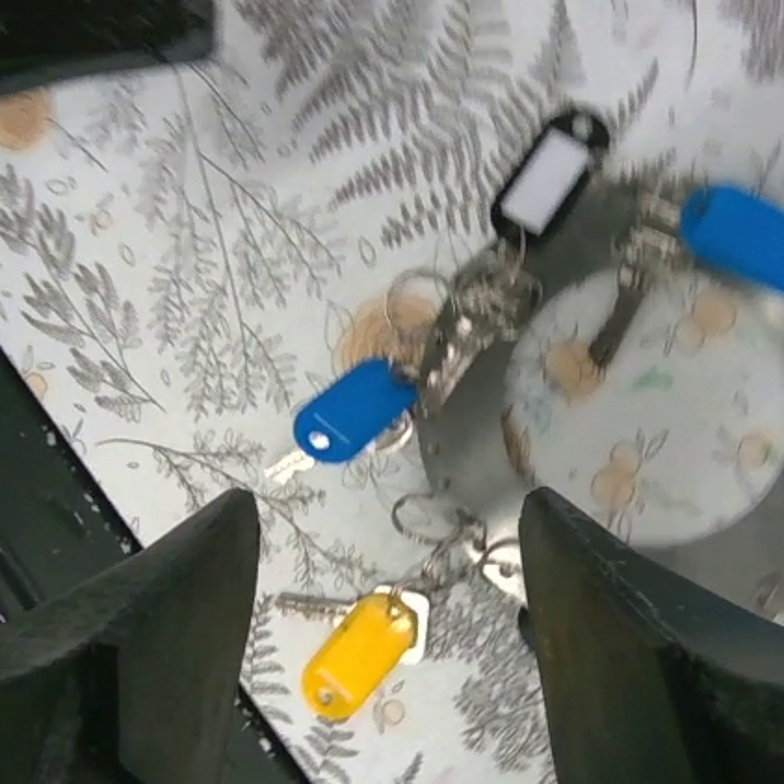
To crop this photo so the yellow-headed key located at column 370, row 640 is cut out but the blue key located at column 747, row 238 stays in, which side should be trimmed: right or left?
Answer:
Left.
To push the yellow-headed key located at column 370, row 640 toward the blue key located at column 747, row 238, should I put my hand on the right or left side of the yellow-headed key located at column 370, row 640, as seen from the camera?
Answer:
Left.
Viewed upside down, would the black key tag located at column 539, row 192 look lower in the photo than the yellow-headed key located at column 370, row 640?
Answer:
Yes.
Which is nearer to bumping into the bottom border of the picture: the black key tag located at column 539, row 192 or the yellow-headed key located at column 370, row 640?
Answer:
The yellow-headed key.
